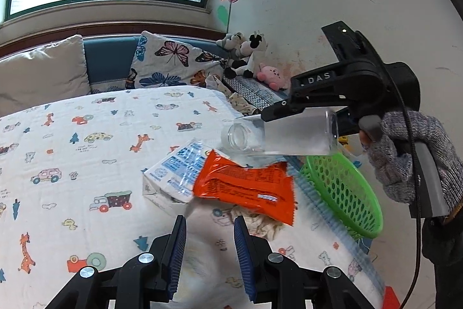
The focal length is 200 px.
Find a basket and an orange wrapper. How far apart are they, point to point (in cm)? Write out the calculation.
Basket: pixel (340, 184), depth ~ 48.6 cm
Orange wrapper: pixel (263, 190), depth ~ 19.8 cm
Gap across the image ~ 32.9 cm
Depth gap = 48.6 - 19.8 = 28.8 cm
Total distance = sqrt(gap across the image**2 + depth gap**2) = sqrt(32.9**2 + 28.8**2) = 43.7 cm
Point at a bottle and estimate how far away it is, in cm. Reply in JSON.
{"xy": [309, 132], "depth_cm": 19.4}
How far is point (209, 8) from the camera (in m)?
1.53
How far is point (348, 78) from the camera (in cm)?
11.9
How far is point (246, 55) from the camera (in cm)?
116.9
